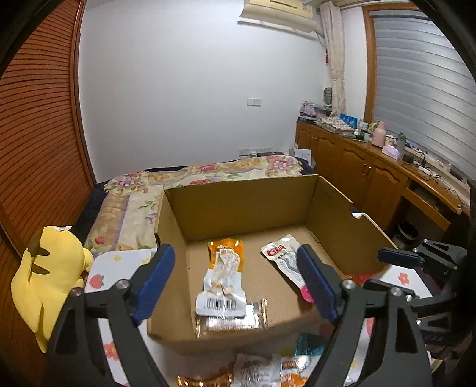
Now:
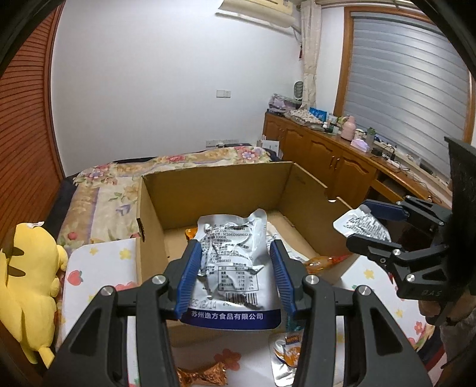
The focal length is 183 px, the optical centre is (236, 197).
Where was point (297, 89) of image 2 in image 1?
[326, 95]
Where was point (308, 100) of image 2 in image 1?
[338, 107]
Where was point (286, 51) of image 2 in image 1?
[312, 56]
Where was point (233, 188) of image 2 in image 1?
[257, 203]
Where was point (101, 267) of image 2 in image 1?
[122, 274]
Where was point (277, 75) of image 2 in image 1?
[306, 82]
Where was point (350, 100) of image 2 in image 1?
[379, 104]
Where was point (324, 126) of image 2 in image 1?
[355, 132]
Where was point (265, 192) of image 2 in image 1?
[291, 206]
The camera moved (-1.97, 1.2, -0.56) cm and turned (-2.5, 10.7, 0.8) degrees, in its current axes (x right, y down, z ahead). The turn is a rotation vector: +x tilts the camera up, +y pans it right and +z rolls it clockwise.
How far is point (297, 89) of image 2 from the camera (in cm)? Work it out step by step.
Match in image 1: (326, 95)
Lens distortion: too large to triangulate
Depth by eye ≈ 198.2 cm
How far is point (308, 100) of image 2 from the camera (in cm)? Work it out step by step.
Match in image 1: (338, 107)
Lens distortion: too large to triangulate
Depth by eye ≈ 174.9 cm
